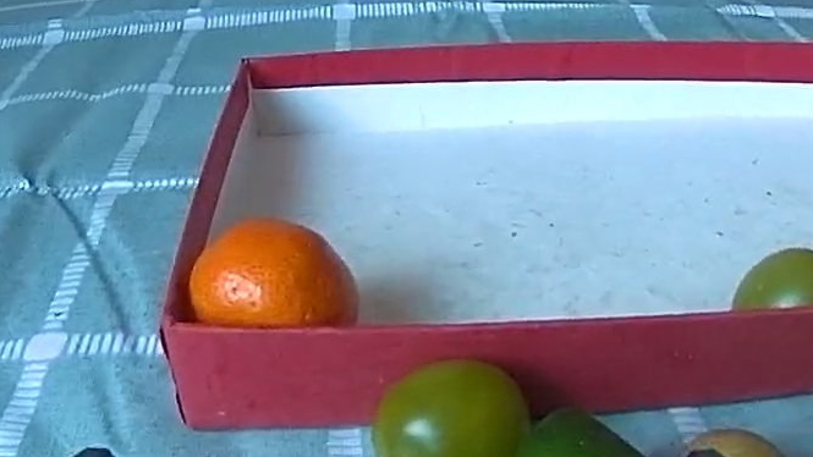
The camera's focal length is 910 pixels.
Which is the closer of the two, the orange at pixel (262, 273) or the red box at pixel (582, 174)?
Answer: The orange.
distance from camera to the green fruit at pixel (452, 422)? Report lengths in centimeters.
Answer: Approx. 19.0 cm.
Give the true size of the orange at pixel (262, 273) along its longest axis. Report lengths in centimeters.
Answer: Approx. 4.0 cm.
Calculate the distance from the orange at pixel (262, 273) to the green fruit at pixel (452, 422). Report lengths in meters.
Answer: Approx. 0.059 m.
